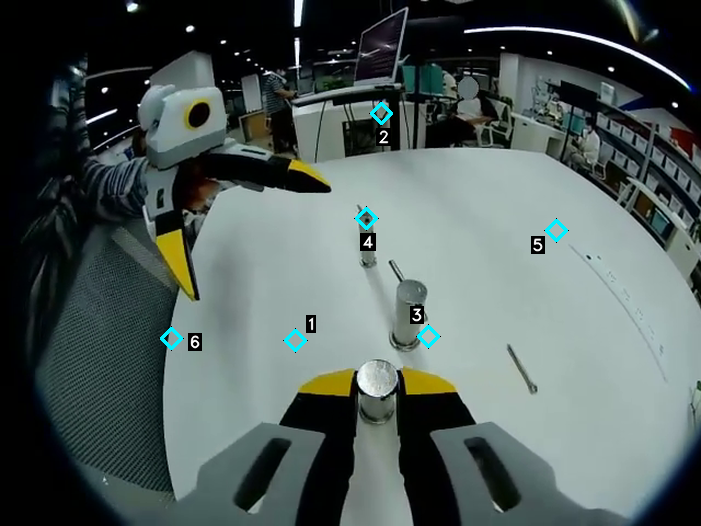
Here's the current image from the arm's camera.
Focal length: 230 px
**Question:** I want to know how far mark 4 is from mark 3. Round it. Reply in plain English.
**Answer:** The distance of mark 4 from mark 3 is about 0.12 metres.

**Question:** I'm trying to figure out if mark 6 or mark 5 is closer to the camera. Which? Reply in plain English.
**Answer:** Depth-wise, of mark 6 and mark 5, the nearer is mark 6.

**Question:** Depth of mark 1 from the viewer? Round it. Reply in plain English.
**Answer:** Relative to the camera, mark 1 sits at a depth of 0.19 metres.

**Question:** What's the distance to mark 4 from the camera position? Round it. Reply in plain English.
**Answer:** The distance from the camera to mark 4 is 0.21 metres.

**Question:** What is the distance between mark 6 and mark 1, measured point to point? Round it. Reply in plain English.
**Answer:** The direct distance between mark 6 and mark 1 works out to 0.16 metres.

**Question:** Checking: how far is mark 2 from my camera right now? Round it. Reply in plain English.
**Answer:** The camera is separated from mark 2 by 1.65 metres.

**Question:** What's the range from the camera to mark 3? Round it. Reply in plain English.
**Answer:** The estimated depth of mark 3 from the camera is 0.19 metres.

